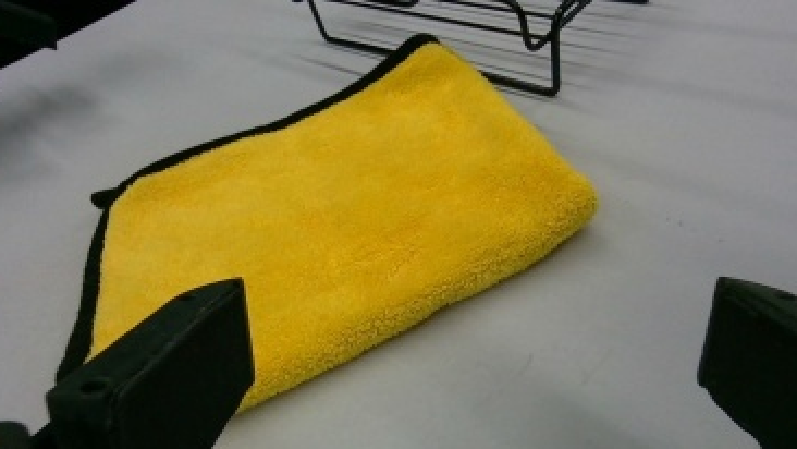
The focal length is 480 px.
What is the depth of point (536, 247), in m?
0.175
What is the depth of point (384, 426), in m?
0.155
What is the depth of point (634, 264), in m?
0.173
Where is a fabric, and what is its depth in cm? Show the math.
Pixel: (377, 203)
Endpoints: (67, 350), (530, 127)
Size in pixels = √((530 - 67)² + (350 - 127)²) = 514 px
Actual size ≈ 21.7 cm
Distance = focal length · actual size / size in pixels = 480 · 21.7 / 514 = 20.3 cm
